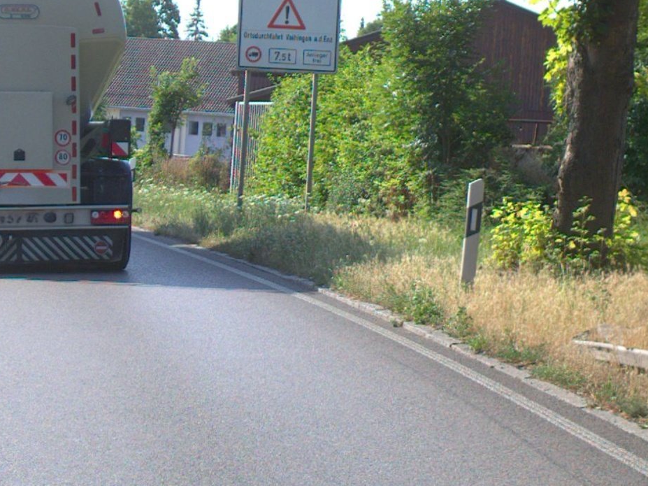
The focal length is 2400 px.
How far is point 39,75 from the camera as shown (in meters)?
25.7

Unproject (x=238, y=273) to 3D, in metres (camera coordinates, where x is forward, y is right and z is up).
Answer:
(26.10, -0.93, -0.33)

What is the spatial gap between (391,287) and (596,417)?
27.0 ft

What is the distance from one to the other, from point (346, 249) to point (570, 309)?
26.0ft

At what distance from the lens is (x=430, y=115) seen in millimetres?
35568

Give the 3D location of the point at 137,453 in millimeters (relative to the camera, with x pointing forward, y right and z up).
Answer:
(11524, -899, -1007)

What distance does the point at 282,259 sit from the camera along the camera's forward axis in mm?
27970

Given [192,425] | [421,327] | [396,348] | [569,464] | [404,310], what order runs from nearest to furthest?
[569,464], [192,425], [396,348], [421,327], [404,310]

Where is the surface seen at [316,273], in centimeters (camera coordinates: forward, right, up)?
(2548, -8, -32)

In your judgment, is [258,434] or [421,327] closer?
[258,434]

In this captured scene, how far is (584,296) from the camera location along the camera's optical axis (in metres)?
18.2

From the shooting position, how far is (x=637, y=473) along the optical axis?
1120cm

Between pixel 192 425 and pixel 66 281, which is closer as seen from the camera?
pixel 192 425

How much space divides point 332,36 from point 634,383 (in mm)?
21499

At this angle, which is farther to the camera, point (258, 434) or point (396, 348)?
point (396, 348)

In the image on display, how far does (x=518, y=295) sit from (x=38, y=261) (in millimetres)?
8465

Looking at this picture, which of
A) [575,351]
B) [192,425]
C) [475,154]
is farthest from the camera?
[475,154]

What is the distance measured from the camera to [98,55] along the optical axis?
25.9m

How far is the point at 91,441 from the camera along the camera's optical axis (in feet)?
39.1

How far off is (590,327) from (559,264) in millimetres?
4477

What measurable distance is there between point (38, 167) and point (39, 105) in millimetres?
666

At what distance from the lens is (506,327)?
57.5 feet

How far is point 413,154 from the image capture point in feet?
122
